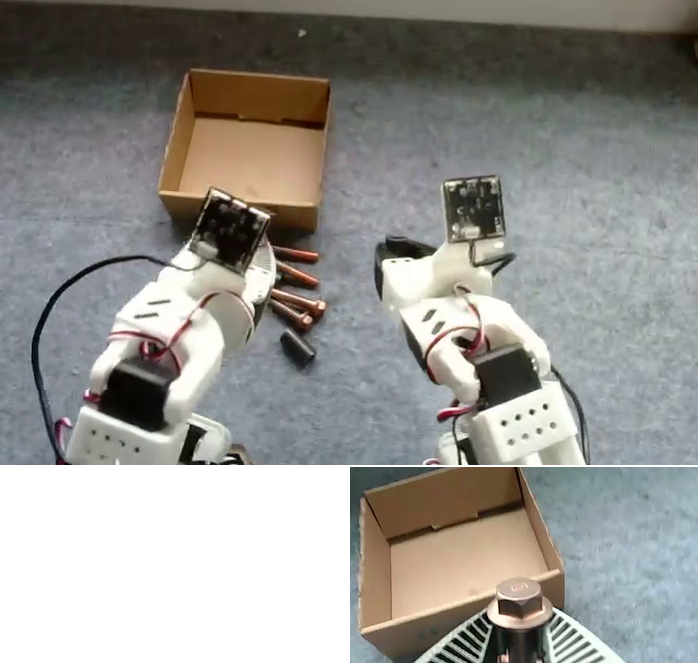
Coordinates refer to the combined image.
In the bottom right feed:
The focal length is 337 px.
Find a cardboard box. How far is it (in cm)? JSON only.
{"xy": [378, 568], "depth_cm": 30.2}
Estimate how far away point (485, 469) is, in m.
0.330
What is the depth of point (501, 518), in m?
0.353
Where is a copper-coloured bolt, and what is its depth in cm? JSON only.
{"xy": [520, 600], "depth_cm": 11.2}
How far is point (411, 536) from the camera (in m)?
0.353
